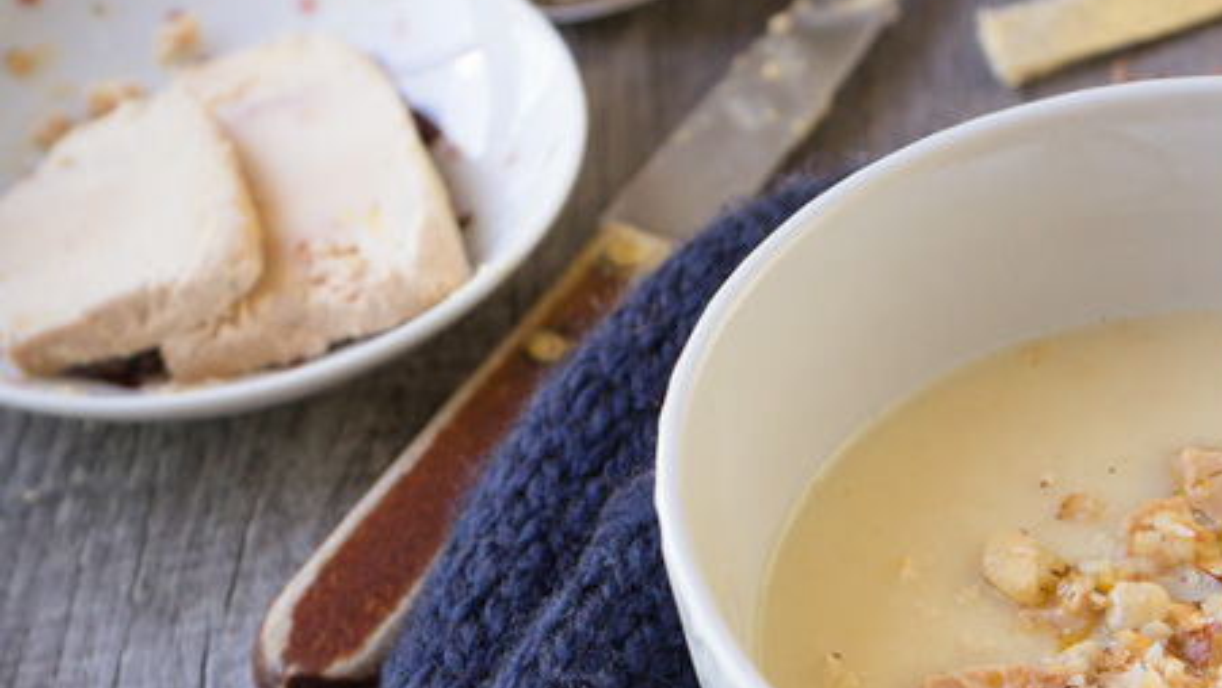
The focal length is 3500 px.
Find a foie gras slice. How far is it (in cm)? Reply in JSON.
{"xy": [321, 207], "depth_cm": 54.6}
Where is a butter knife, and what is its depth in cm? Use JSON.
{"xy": [486, 407], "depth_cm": 51.8}
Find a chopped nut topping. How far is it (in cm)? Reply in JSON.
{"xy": [1193, 654], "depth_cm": 44.1}
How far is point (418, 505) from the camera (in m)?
0.500
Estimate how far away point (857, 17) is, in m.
0.599
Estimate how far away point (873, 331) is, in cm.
47.2
